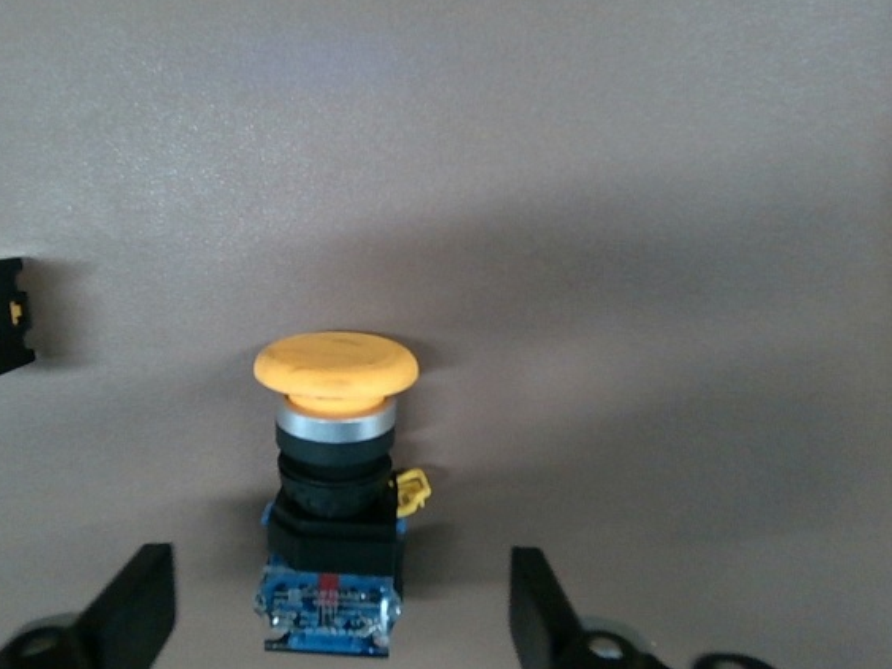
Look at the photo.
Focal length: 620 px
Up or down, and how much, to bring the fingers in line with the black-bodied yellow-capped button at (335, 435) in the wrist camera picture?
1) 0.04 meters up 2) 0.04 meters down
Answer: 1
